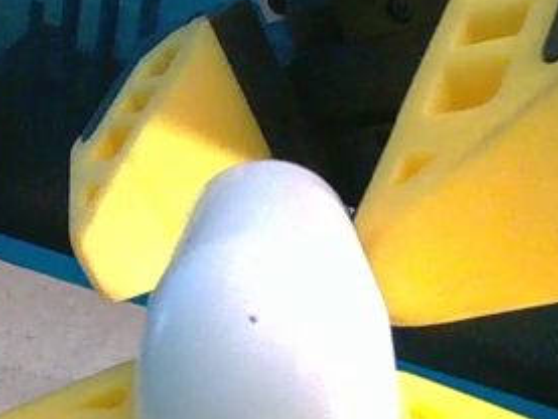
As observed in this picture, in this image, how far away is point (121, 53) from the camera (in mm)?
772

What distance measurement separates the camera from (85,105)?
798 millimetres

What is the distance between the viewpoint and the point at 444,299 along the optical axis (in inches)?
4.09

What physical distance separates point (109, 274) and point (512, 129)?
8.3 cm

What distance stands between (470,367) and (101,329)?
33.8 cm

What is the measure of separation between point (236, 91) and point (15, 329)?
55.3 cm

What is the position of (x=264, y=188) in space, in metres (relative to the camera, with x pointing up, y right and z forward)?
(0.002, -0.001, 0.073)

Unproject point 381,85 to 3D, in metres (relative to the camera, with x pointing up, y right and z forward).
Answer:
(0.029, 0.024, 0.180)

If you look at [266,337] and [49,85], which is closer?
[266,337]

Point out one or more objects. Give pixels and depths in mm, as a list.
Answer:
- white charging case [264,393]: 57 mm

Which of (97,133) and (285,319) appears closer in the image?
(285,319)

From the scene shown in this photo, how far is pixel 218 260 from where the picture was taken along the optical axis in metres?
0.062

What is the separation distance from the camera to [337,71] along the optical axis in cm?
18.6

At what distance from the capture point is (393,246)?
3.96 inches

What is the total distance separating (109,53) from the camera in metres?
0.776

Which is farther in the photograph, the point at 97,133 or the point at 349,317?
the point at 97,133

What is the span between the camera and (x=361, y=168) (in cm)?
19.4

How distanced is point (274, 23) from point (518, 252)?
115 mm
